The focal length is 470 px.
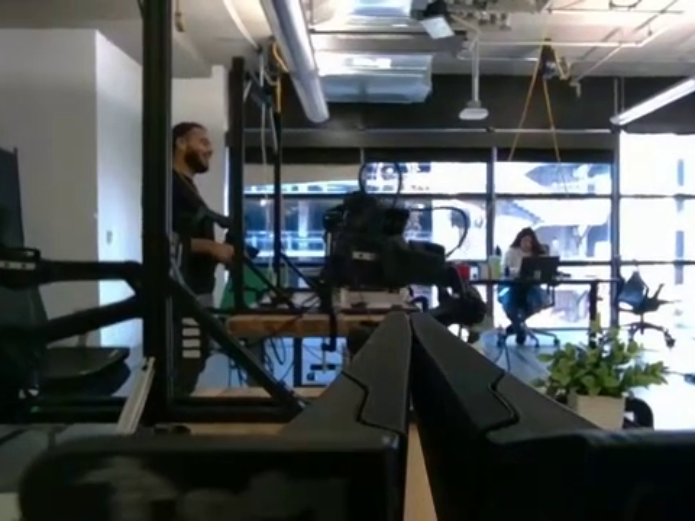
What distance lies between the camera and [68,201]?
3.65 metres

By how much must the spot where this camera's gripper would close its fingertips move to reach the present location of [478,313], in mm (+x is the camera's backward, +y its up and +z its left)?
(-764, -81, -229)

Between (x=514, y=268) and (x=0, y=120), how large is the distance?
14.087 ft

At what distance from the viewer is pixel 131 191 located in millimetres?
4061

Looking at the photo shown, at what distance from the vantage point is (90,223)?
364.9cm

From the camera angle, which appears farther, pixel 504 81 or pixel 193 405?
pixel 504 81

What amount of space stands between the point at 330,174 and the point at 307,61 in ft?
4.86

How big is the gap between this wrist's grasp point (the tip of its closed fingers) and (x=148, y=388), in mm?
760

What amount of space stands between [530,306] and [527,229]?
0.77 m

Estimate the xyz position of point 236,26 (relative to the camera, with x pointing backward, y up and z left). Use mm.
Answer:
(-3706, 1823, 859)

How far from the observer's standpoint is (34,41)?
11.993ft

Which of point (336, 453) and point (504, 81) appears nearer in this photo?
point (336, 453)

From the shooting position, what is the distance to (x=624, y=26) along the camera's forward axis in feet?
12.10

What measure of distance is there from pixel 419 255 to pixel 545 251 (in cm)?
418.1

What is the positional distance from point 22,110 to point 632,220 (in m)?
5.38

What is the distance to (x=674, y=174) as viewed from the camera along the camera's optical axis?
175.82 inches

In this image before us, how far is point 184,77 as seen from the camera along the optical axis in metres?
4.33

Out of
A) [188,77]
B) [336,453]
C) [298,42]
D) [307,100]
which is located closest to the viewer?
[336,453]

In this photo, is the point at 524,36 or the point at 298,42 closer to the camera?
the point at 298,42

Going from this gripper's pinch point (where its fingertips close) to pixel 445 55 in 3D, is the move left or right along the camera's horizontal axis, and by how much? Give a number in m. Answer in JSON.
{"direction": "right", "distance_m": 0.815}

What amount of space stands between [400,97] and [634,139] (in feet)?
7.78

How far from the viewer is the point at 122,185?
393.7 centimetres

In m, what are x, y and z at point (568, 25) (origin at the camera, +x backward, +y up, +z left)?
(-3.713, 1.921, -1.802)

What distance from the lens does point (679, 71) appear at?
171.88 inches

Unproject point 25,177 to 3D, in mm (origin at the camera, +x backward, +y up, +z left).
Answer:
(-3659, 626, 2414)

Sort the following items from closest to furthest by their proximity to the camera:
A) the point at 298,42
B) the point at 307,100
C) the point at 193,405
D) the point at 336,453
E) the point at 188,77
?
the point at 336,453 → the point at 193,405 → the point at 298,42 → the point at 307,100 → the point at 188,77

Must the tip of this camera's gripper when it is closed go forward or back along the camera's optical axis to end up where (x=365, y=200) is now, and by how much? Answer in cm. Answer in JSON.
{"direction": "forward", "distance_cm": 61.3}
